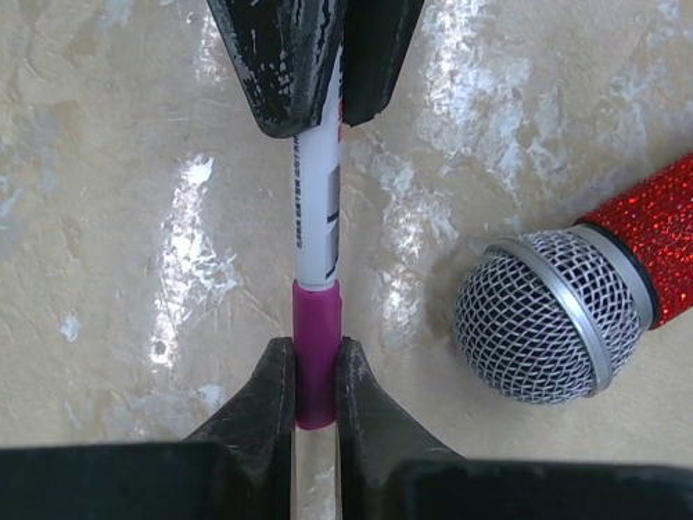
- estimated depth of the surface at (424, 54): 18.4 cm
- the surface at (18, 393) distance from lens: 18.2 cm
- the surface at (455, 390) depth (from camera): 19.0 cm
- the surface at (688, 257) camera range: 14.9 cm
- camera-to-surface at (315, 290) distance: 11.9 cm
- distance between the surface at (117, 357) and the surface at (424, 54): 14.6 cm
